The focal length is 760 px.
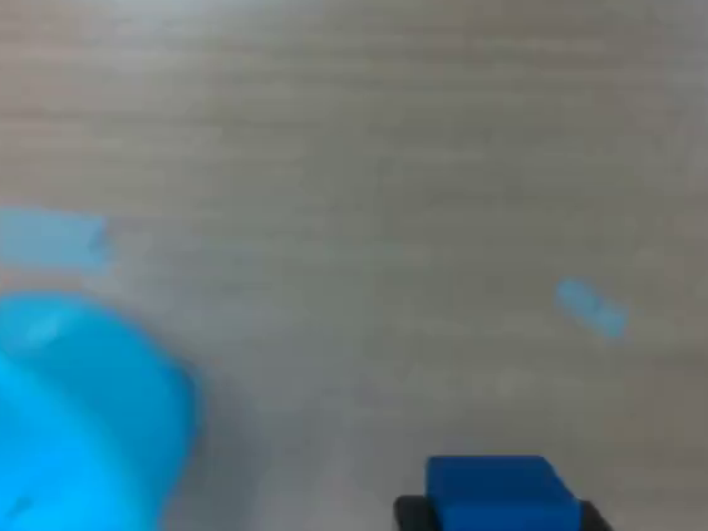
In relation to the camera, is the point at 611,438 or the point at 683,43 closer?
the point at 683,43

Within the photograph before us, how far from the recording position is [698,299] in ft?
0.747

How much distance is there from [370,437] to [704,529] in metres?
0.110

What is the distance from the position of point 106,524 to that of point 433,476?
13.4 centimetres

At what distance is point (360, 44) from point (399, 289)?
7.1cm

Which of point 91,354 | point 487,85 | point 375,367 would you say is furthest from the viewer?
point 375,367

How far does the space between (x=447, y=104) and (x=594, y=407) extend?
103 mm

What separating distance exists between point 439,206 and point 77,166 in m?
0.106

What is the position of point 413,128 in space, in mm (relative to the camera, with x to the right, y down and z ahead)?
(17, -39, 218)

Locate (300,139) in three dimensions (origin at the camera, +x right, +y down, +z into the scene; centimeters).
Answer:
(-1.5, -3.6, 22.0)

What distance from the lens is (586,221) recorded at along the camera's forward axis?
0.223m

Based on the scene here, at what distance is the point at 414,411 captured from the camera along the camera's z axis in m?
0.240

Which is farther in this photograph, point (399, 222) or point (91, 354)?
point (399, 222)

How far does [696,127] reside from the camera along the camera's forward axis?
21.5 cm

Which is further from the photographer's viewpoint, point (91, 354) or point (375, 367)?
point (375, 367)

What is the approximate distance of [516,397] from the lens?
0.238 meters

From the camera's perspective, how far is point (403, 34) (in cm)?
21.1

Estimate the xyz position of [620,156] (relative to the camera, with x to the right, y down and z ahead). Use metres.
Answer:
(0.074, -0.030, 0.218)

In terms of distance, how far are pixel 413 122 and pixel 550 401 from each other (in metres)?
0.095

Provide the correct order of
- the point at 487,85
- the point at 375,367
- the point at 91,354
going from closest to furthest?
the point at 91,354 < the point at 487,85 < the point at 375,367

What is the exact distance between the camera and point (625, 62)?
21.1cm

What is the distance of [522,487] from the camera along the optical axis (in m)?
0.146

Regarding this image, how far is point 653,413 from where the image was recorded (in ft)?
0.780
